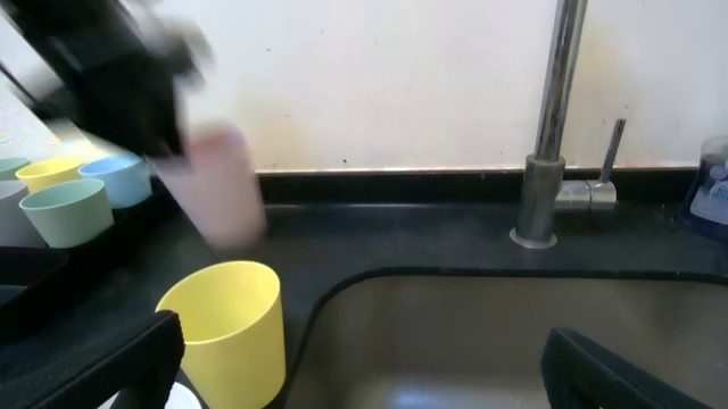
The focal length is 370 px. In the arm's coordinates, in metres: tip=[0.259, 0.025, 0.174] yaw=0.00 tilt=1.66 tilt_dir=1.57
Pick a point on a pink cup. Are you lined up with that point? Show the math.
Pink cup: pixel (222, 194)
Where the gripper would land if lowered vertically: below the picture
Error right in the picture ≈ -0.150 m
Error up in the picture ≈ 0.215 m
Picture right, in the arm's axes = (cos(yaw), sin(yaw)) = (cos(0.00), sin(0.00)) = (1.000, 0.000)
Picture up, in the arm's axes = (-sin(yaw), cos(yaw)) = (0.000, 1.000)
Move = error right · picture right + error up · picture up = -0.150 · (1.000, 0.000) + 0.215 · (0.000, 1.000) = (-0.150, 0.215) m
New position = tip + move = (0.259, 0.025) + (-0.150, 0.215) = (0.109, 0.240) m
Distance to move = √((-0.150)² + 0.215²) = 0.262 m
Lined up (within 0.02 m)? 0.262 ≥ 0.02, so no
